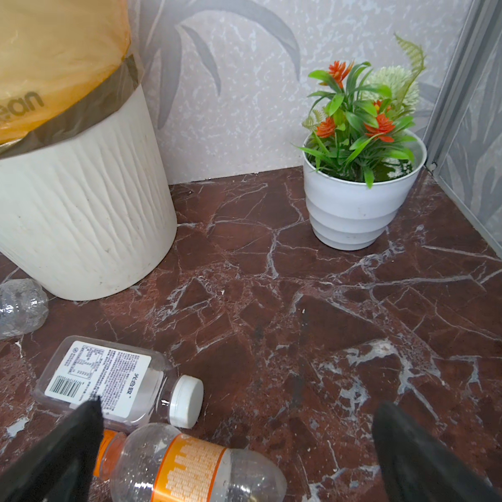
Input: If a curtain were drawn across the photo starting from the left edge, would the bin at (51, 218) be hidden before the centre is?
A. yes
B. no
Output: A
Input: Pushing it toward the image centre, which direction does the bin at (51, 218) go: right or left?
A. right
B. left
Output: A
